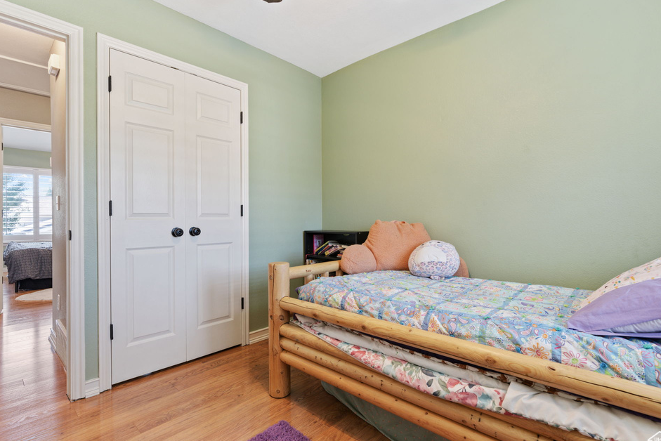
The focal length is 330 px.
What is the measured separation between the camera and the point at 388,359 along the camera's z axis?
1405 mm

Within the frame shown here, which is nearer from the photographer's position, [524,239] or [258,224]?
[524,239]

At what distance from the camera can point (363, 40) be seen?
2.76 meters

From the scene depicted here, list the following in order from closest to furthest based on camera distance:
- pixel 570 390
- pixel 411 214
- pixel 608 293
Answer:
pixel 570 390 < pixel 608 293 < pixel 411 214

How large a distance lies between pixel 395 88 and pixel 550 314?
7.08 ft

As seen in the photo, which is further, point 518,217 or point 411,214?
point 411,214

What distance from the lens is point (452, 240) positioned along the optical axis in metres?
2.53

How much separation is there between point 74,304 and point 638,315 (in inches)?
102

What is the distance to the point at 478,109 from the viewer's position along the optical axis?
2381mm

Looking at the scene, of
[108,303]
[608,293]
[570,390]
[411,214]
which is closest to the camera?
[570,390]

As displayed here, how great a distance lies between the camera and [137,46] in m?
2.10

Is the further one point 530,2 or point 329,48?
point 329,48

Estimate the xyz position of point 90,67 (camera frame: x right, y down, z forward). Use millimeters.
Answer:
(-1447, -921, 1926)

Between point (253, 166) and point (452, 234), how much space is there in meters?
1.72

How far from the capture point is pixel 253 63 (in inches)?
111

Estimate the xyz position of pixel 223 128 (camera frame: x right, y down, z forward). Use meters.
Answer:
(-0.86, -0.73, 2.57)

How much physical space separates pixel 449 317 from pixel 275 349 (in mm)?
1048

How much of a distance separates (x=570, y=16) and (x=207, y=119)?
96.8 inches

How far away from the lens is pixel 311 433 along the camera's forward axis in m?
1.58

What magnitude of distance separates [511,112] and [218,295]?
2485 mm

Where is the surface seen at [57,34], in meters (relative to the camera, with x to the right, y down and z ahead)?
(-1.56, -1.07, 1.82)

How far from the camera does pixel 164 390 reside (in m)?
1.98

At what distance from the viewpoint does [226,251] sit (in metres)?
2.60
